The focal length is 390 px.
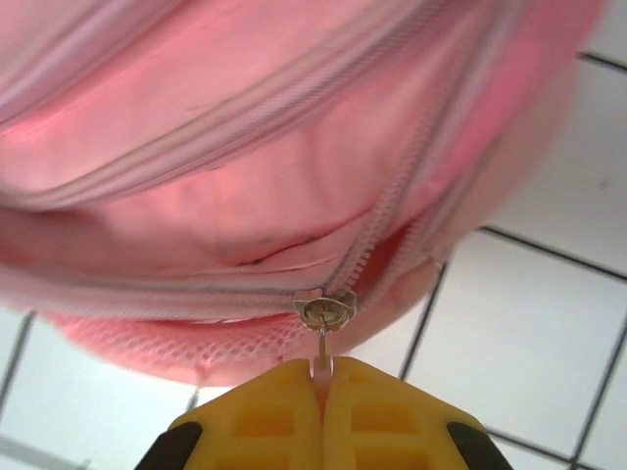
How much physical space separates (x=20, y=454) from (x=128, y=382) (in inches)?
2.87

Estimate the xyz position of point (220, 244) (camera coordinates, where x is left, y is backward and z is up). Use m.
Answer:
(0.045, -0.189, -0.002)

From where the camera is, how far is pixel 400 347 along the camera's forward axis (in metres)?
0.202

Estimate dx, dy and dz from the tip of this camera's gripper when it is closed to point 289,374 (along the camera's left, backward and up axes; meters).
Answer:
(0.007, 0.011, 0.006)

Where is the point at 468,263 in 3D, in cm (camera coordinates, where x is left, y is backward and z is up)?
(-8.1, -20.0, -1.3)

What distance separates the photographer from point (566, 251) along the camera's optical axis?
0.198m

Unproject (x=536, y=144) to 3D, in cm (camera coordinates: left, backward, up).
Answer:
(-11.4, -19.7, 4.9)

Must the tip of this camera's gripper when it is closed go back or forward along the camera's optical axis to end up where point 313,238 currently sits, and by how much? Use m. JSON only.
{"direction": "forward", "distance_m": 0.094}

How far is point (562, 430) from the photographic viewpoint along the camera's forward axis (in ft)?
0.658

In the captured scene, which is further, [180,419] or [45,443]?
[45,443]

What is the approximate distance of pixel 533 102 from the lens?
19.5 centimetres

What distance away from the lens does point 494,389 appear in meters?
0.201

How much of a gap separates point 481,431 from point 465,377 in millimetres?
157

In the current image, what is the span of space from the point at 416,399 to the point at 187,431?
0.131 ft

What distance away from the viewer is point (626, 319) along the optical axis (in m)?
0.198

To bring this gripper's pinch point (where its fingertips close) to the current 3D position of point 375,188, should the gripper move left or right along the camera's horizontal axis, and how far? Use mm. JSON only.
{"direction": "right", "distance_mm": 27}

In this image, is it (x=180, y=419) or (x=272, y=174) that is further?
(x=272, y=174)

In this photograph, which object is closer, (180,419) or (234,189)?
(180,419)

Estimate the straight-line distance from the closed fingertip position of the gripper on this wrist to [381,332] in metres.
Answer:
0.115

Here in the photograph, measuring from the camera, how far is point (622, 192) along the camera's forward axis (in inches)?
7.74

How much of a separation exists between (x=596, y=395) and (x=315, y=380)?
198 millimetres

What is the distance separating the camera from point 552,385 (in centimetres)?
20.0

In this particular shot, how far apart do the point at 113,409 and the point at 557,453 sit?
238mm

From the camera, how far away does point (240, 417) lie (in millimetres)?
68

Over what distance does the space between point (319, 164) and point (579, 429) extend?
0.192 m
